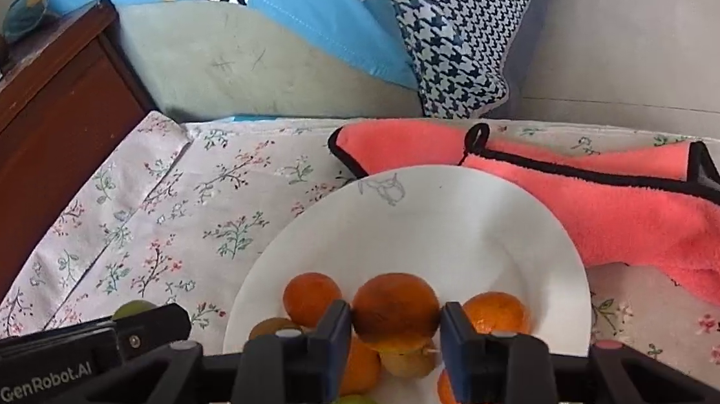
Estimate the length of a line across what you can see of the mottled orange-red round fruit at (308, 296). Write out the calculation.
True size ~ 3.1 cm
Edge pixels: (290, 318), (327, 276)
Size in pixels = sqrt((327 - 290)**2 + (318 - 276)**2) = 56 px
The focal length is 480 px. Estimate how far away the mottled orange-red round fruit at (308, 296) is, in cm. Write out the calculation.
Distance = focal length * true size / size in pixels = 480 * 3.1 / 56 = 26.6 cm
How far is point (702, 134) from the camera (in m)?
0.678
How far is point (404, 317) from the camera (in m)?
0.136
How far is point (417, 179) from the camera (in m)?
0.296
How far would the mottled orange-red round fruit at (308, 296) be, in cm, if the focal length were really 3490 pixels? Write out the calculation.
Distance = focal length * true size / size in pixels = 3490 * 3.1 / 56 = 193.2 cm
